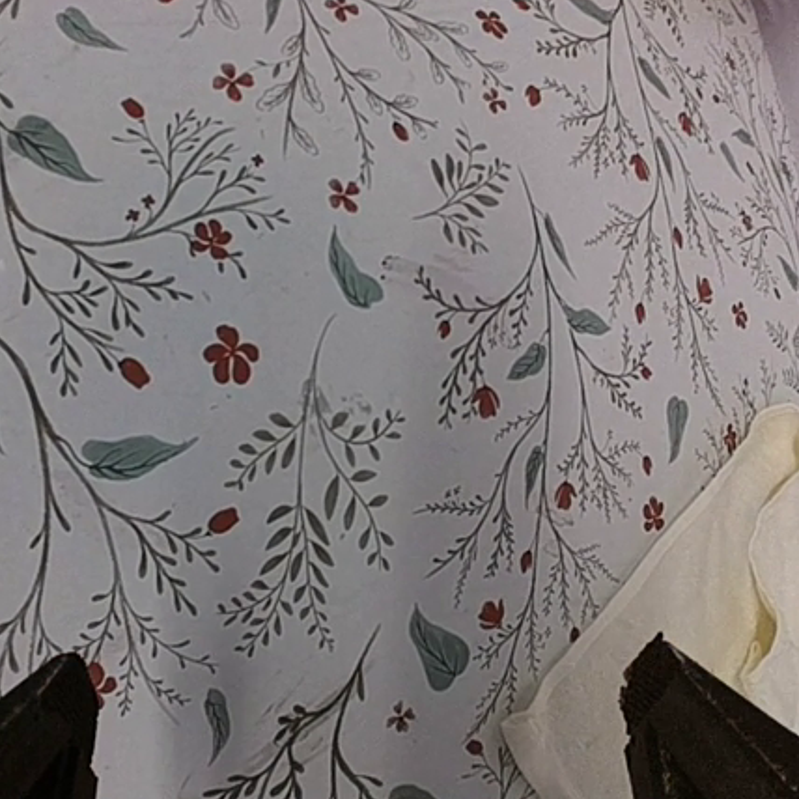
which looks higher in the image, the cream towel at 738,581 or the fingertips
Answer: the cream towel at 738,581
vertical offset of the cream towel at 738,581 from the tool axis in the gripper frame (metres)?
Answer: 0.137 down
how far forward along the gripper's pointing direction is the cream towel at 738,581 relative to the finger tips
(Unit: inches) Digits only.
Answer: 5.7
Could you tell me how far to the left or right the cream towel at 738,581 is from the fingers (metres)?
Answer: 0.204 right
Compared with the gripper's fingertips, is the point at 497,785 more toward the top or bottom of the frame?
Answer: bottom
